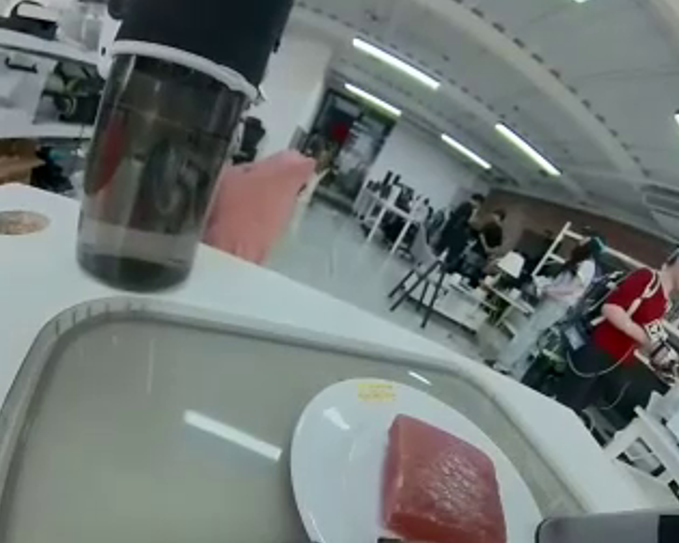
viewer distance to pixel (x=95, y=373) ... 0.12 meters
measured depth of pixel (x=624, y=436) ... 0.85 meters
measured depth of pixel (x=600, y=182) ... 3.93 meters
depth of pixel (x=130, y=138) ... 0.16 meters
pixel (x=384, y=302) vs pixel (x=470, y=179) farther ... Pixel (x=470, y=179)
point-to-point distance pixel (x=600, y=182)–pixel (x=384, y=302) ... 3.65 meters
